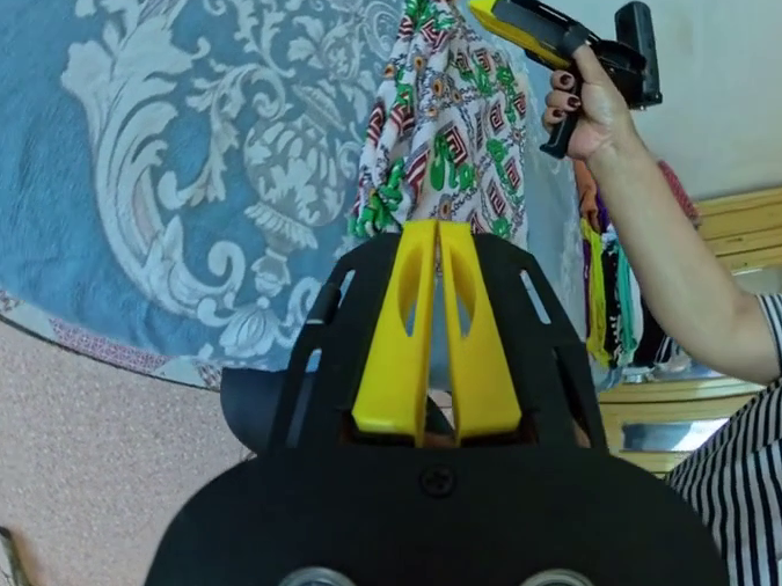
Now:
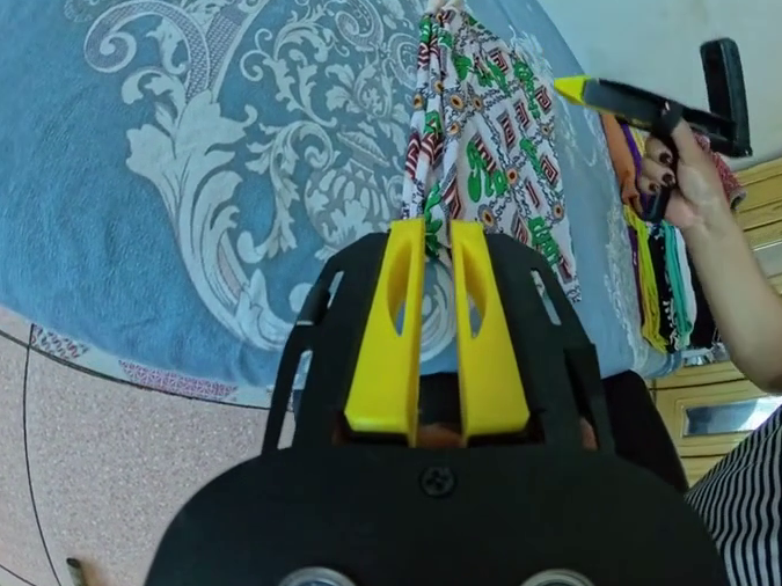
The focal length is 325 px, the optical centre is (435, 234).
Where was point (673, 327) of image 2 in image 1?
[618, 342]
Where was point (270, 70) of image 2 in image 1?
[234, 7]
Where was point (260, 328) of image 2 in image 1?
[170, 286]
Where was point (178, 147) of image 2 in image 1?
[118, 69]
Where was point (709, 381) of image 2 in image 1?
[646, 400]
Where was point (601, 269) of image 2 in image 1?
[553, 277]
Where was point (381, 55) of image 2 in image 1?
[357, 18]
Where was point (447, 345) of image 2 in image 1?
hidden
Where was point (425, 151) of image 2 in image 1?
[394, 120]
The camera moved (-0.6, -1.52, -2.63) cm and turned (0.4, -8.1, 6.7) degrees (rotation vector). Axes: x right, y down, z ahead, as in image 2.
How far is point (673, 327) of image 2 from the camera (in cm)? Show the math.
In image 1: (618, 342)
Lens distortion: too large to triangulate
Depth ≈ 85.9 cm
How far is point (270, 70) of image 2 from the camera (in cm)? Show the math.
In image 1: (234, 7)
Lens distortion: too large to triangulate
Depth ≈ 22.5 cm
